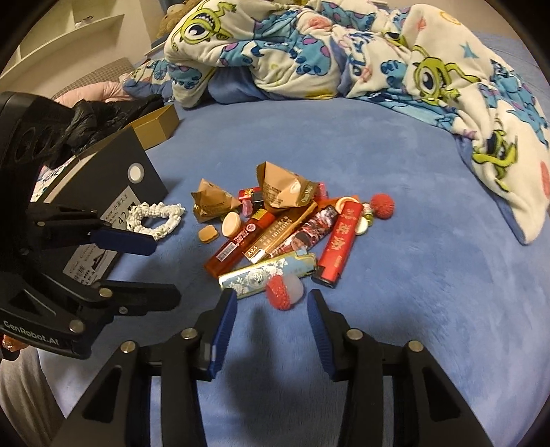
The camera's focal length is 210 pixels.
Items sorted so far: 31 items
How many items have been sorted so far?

31 items

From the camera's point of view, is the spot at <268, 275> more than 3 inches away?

yes

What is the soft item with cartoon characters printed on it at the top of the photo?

a blanket

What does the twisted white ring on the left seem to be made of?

soft fabric or yarn

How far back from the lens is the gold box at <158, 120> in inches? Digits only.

17.8

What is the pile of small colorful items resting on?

a blue cloth surface

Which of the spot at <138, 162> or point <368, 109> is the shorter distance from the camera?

spot at <138, 162>

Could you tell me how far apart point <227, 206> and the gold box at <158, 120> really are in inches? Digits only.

18.0

